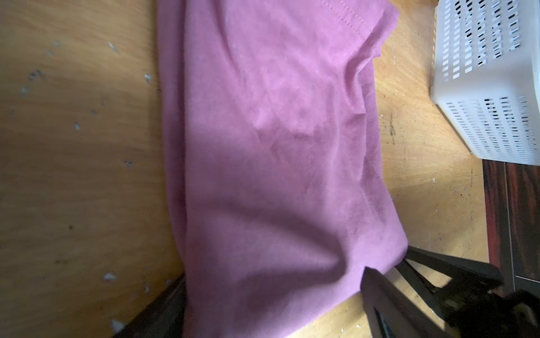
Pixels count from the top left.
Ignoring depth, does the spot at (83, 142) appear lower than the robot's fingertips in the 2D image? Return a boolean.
False.

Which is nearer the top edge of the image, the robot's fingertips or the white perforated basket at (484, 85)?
The white perforated basket at (484, 85) is closer to the top edge than the robot's fingertips.

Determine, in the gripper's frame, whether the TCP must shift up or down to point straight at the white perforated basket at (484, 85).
Move up.

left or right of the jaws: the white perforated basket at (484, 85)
Looks like right.

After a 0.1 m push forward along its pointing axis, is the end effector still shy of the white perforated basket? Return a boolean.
true

